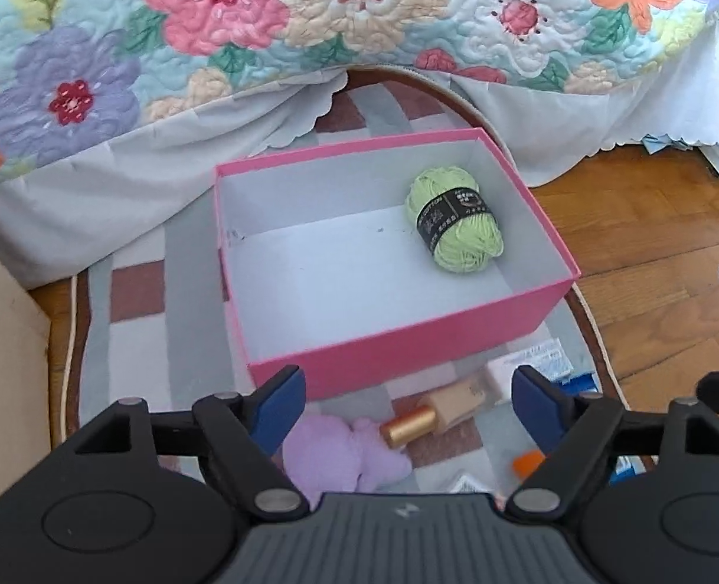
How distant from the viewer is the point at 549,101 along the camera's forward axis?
429 millimetres

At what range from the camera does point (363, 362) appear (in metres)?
0.33

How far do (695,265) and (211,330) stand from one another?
24.98 inches

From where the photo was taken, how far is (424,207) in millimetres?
432

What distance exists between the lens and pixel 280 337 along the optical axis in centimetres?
40.5

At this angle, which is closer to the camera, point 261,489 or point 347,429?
point 261,489

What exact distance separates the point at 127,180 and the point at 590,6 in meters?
0.49

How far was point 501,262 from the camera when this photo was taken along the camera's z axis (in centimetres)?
44.3

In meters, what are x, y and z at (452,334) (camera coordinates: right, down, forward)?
(0.072, 0.033, 0.339)

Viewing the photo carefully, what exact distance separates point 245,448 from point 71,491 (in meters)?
0.04

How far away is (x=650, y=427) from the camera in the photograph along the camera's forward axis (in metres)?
0.08

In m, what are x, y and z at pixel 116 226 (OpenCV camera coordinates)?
(-0.263, -0.067, 0.423)

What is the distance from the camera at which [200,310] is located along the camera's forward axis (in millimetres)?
414

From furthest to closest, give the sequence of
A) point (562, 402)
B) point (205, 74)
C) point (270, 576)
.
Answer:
point (205, 74), point (562, 402), point (270, 576)

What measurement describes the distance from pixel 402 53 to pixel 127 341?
0.40 metres

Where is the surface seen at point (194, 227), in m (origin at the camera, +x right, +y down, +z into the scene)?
(-0.183, -0.070, 0.463)

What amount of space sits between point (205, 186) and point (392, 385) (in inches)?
11.52

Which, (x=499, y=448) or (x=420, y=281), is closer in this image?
(x=499, y=448)

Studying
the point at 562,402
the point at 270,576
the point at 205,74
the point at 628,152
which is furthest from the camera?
the point at 628,152

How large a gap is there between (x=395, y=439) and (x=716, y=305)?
1.634 feet

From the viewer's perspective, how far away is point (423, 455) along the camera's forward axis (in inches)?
14.13

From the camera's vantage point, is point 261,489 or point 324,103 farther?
point 324,103

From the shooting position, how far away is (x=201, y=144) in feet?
1.44
